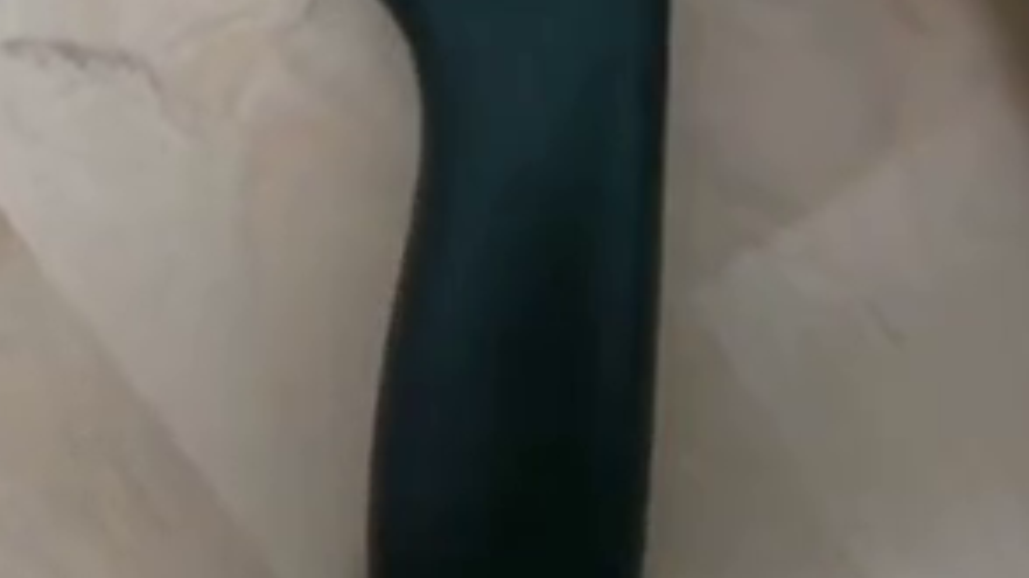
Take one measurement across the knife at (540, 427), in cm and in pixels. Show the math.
Physical size ≈ 1.9 cm
Edges: (379, 427), (649, 427)
Apparent size = 649 - 379 = 270 px
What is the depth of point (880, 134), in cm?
7.4
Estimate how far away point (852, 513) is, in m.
0.08
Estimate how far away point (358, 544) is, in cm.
8.9
